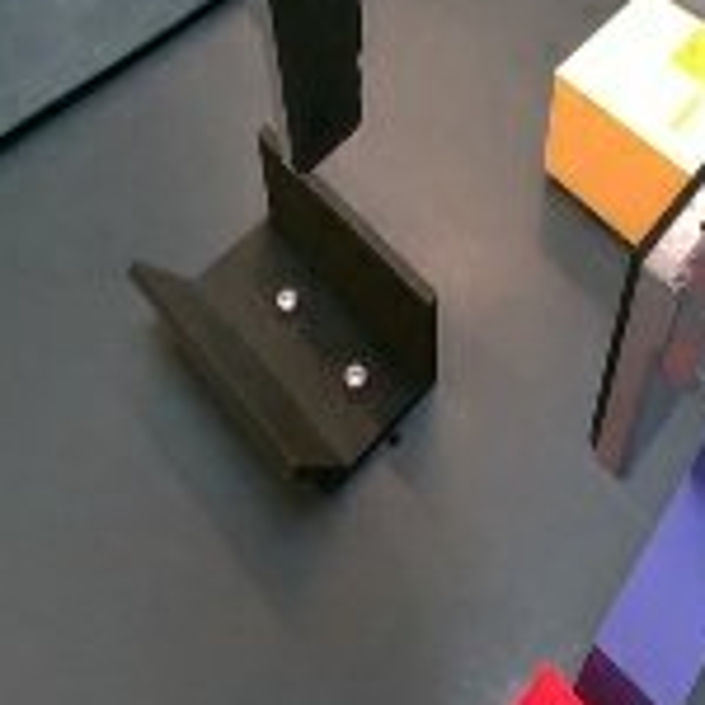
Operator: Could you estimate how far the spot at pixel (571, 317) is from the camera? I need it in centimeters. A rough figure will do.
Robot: 37 centimeters
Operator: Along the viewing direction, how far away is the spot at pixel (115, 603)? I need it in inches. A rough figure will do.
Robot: 12 inches
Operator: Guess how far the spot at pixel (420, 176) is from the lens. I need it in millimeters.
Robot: 426 millimeters
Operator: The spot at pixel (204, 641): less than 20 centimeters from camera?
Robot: No
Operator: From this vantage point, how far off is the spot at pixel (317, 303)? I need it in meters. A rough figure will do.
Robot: 0.38 meters
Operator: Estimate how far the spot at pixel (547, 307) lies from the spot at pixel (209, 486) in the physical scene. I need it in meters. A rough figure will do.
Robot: 0.18 meters
